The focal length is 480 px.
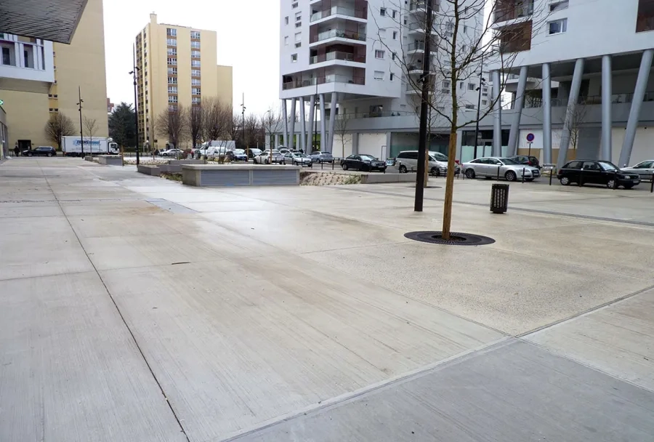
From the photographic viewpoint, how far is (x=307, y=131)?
246ft

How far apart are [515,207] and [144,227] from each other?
10488mm

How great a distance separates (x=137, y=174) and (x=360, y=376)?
25.6 meters

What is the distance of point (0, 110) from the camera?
44.1 metres

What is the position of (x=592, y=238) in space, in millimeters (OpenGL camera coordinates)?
(5037, -324, -9047)

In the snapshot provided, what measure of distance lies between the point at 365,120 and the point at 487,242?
59.1 m

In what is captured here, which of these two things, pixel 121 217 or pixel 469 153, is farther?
pixel 469 153

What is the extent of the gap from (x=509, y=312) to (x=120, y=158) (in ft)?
141

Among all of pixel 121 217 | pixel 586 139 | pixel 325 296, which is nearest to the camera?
pixel 325 296

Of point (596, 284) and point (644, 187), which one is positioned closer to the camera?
point (596, 284)

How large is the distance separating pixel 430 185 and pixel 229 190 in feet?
34.9

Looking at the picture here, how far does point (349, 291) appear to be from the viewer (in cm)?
523

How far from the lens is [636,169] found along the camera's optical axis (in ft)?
95.7

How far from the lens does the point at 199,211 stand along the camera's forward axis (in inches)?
445

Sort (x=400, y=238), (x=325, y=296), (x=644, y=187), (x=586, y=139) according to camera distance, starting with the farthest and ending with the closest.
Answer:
(x=586, y=139) → (x=644, y=187) → (x=400, y=238) → (x=325, y=296)

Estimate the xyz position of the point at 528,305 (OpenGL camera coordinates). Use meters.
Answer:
(2.07, -0.87, -4.91)

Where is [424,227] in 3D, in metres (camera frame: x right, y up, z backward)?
(2.03, -0.14, -9.90)

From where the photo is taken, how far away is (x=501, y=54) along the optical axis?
7906 mm

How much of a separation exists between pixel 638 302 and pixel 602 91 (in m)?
38.0

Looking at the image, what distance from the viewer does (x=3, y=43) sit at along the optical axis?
108 feet

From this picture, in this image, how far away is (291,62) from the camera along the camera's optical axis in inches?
2552

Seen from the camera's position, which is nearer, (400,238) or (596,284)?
(596,284)

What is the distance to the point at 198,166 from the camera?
18297mm
